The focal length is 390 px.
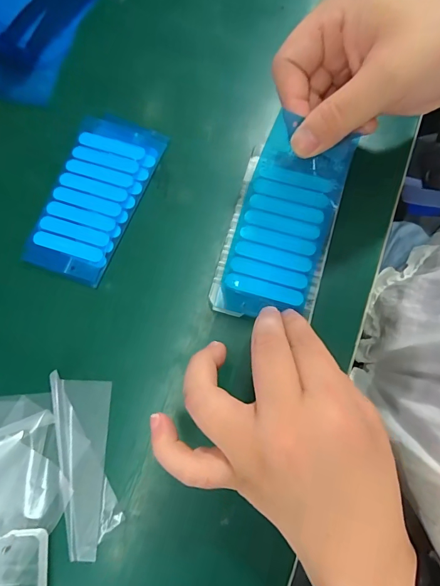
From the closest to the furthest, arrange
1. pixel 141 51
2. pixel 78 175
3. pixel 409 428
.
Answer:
pixel 409 428, pixel 78 175, pixel 141 51

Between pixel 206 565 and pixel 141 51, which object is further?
pixel 141 51

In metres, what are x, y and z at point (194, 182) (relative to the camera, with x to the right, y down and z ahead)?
(-0.019, -0.080, 0.285)

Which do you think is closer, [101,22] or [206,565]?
[206,565]

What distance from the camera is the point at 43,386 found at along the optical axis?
0.245 meters

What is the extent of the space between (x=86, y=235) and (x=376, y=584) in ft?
0.849

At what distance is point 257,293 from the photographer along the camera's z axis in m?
0.250

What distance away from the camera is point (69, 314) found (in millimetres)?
259

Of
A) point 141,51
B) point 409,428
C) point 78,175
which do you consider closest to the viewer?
point 409,428

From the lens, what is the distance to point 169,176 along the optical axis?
287 millimetres

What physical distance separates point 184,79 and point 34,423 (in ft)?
0.884

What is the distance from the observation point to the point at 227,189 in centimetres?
28.1

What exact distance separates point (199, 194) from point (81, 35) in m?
0.172

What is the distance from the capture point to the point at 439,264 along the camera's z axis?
272mm

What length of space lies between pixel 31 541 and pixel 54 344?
0.382 ft

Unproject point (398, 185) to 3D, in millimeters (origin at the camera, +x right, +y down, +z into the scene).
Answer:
(128, -77, 285)

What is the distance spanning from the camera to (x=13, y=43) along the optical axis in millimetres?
290

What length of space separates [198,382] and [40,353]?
0.423 ft

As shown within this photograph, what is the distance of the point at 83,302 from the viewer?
26.0 centimetres

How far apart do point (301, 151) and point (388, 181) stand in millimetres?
98

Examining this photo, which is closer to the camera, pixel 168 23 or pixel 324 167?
pixel 324 167

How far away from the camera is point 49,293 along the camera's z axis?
0.262 m

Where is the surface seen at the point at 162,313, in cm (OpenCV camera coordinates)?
(-3.9, 1.4, 25.9)
